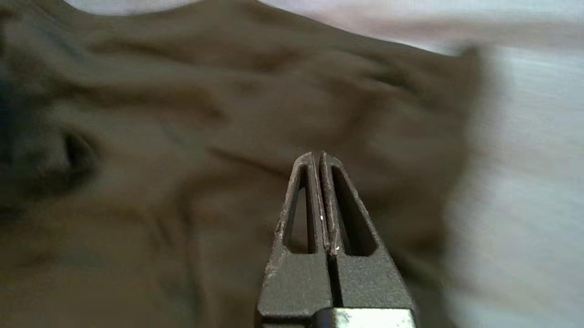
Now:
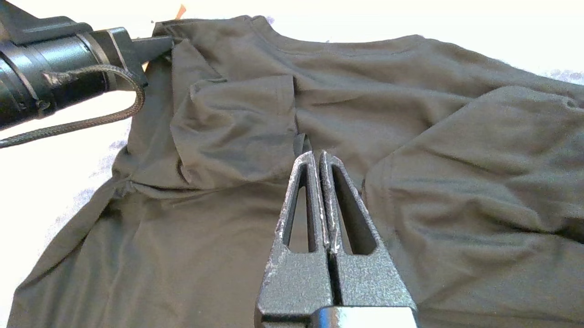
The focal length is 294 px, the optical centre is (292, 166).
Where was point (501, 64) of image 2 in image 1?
[310, 23]
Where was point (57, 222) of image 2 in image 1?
out of view
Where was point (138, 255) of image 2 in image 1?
out of view
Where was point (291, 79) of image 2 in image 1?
[64, 74]
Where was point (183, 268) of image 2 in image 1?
out of view
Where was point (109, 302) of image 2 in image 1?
out of view
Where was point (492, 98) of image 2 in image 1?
[288, 74]
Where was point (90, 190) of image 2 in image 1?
out of view
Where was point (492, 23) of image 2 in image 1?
out of view
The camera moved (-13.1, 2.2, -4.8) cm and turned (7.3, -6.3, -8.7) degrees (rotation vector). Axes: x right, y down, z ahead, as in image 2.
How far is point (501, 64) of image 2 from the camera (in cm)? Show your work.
Same point in image 1: (310, 23)
Lens distortion: small
With the camera's turn undone = (310, 23) rotated by (-7.3, 6.3, 8.7) degrees = (359, 71)
Shift in x = 359 - 501 = -142 px
Pixels from centre = 359 - 292 = 67 px
Depth = (focal length * move right - pixels from centre * move ahead) / shift = (294 * (-13.1) - 67 * (-4.8)) / (-142) = (-3851.4 - (-321.6)) / (-142) = -3529.8 / (-142) = 24.9 cm
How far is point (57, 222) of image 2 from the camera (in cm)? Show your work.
Same point in image 1: out of view, so can't triangulate
Depth by eye: about 33.4 cm
